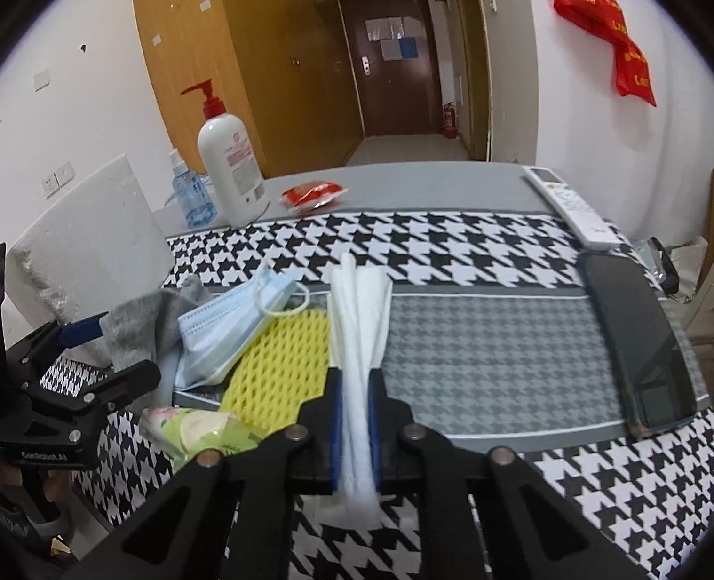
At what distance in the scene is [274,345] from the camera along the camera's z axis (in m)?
0.18

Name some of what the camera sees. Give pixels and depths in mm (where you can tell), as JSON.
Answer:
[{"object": "green tissue pack", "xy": [198, 428], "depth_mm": 112}, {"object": "folded white cloth", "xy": [358, 312], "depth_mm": 124}, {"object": "blue face mask", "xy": [231, 324], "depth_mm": 170}, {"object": "grey sock", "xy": [142, 321], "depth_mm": 155}, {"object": "yellow mesh sponge", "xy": [283, 359]}, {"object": "dark tablet", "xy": [635, 340]}]

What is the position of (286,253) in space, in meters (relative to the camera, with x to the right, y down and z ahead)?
(-0.070, -0.036, 0.280)

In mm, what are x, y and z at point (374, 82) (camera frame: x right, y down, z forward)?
(217, -2565, 2882)

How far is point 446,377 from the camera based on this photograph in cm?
15.7

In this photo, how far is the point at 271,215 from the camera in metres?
0.35

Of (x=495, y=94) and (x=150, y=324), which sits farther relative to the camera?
(x=495, y=94)

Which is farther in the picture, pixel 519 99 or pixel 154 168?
pixel 154 168

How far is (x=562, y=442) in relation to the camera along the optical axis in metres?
0.11

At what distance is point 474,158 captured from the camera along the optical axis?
7.680 feet

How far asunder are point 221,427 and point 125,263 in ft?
0.78

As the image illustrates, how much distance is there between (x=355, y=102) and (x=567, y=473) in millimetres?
3766

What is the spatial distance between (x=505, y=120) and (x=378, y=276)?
5.466 ft

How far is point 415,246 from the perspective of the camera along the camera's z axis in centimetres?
25.3

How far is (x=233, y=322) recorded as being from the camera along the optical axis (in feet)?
0.56

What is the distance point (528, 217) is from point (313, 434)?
29.9 cm

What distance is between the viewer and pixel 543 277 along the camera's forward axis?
0.656ft

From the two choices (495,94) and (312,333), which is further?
(495,94)
